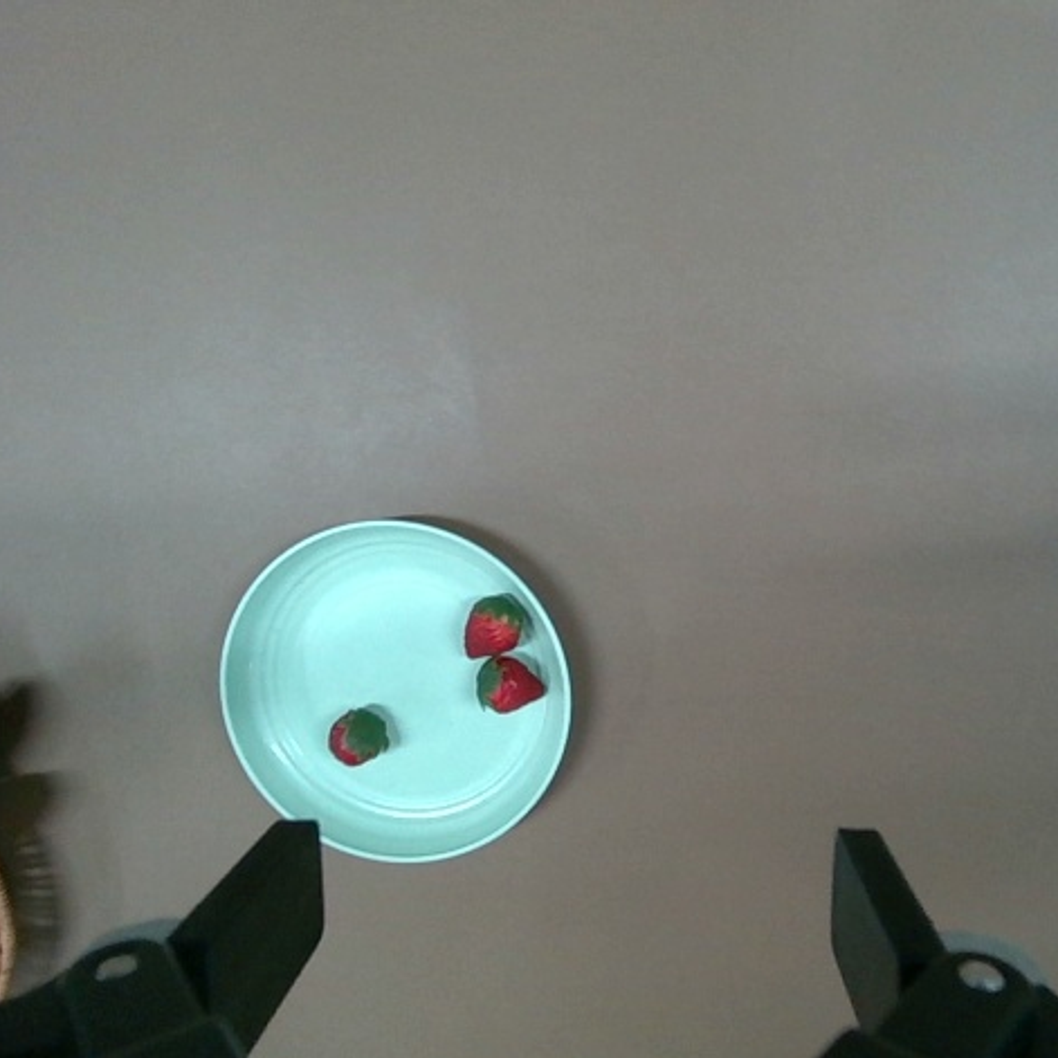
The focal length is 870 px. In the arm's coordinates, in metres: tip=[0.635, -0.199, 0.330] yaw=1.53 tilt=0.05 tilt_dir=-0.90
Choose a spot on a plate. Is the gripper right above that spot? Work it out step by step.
Plate: pixel (338, 618)
Where the gripper would land: (639, 587)
Gap right in the image ≈ -0.172 m
Gap up in the image ≈ -0.016 m
Image right, in the arm's axes = (cos(yaw), sin(yaw)) = (cos(1.53), sin(1.53)) = (0.041, 0.999)
Image up, in the arm's axes = (-sin(yaw), cos(yaw)) = (-0.999, 0.041)
Move = gap right × image right + gap up × image up = -0.172 × (0.041, 0.999) + (-0.016) × (-0.999, 0.041) = (0.009, -0.172) m
Goal = tip + move = (0.635, -0.199) + (0.009, -0.172) = (0.644, -0.371) m
Distance to move = √(0.009² + (-0.172)²) = 0.172 m
Lined up (within 0.02 m)? 0.172 ≥ 0.02, so no
